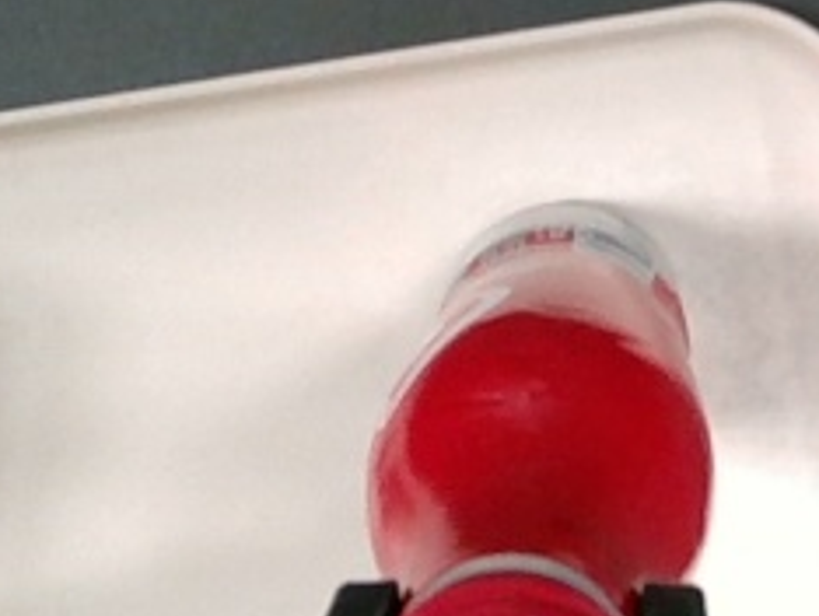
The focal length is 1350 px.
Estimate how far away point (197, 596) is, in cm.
31.2
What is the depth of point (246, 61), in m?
0.307
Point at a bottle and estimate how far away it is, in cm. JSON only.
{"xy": [544, 442], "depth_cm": 16.3}
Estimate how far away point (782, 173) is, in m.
0.299
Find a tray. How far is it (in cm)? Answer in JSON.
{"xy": [99, 337], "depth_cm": 31.1}
